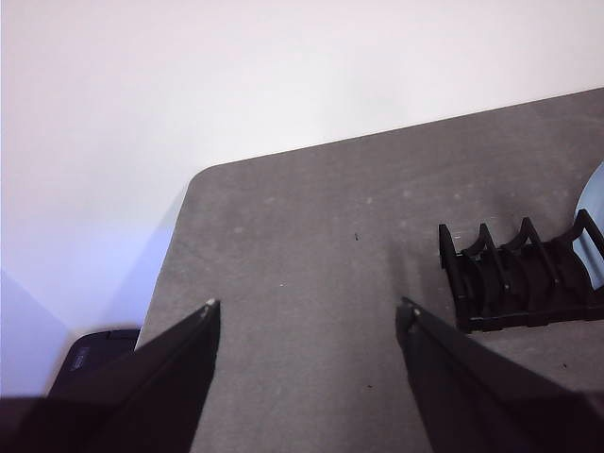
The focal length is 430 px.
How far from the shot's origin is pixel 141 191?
3.194ft

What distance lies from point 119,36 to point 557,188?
0.756 m

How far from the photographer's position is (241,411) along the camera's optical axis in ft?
1.729

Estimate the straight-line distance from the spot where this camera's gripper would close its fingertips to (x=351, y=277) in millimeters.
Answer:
504

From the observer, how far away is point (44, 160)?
2.990ft

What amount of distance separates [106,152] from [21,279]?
1.825 feet

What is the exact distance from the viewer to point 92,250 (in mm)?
1107

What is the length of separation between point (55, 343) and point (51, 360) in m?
0.049

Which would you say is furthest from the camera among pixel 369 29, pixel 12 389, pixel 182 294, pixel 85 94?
pixel 12 389

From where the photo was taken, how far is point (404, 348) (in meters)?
0.123

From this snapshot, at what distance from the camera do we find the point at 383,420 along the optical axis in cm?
48.0

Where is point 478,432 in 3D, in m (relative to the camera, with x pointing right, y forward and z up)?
(0.033, 0.084, -0.040)

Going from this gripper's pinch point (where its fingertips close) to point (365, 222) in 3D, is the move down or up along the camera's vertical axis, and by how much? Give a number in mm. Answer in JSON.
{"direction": "up", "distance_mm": 35}

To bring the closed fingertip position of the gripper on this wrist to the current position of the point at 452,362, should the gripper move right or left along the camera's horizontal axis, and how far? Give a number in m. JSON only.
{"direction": "right", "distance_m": 0.031}

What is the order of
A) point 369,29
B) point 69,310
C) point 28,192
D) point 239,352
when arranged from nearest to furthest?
point 239,352, point 369,29, point 28,192, point 69,310

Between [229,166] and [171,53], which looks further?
[229,166]

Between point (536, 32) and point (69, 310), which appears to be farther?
point (69, 310)

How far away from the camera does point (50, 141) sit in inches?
34.55

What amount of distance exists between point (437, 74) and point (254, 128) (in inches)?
14.36

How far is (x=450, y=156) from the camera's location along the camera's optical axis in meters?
0.769

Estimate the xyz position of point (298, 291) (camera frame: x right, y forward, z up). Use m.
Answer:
(-0.016, 0.637, -0.095)

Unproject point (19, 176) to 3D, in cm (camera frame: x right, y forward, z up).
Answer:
(-63.2, 93.9, 11.2)

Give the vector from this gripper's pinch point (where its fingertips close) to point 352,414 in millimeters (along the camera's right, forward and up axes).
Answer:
(49, 359, -188)

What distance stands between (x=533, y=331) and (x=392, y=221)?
0.261 meters

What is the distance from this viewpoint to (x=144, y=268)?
1.156m

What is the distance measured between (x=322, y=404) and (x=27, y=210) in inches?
34.53

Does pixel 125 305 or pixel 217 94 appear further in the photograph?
pixel 125 305
